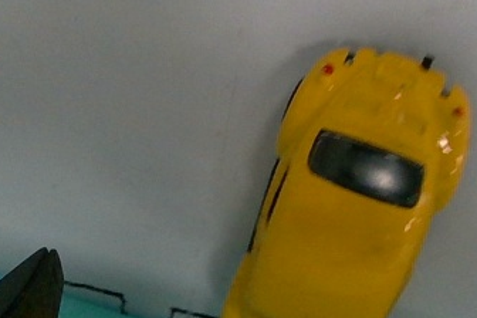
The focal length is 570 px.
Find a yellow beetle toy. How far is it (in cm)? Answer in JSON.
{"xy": [351, 226], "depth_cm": 12.3}
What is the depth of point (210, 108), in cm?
16.7
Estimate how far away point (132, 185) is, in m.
0.18
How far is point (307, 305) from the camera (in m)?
0.13
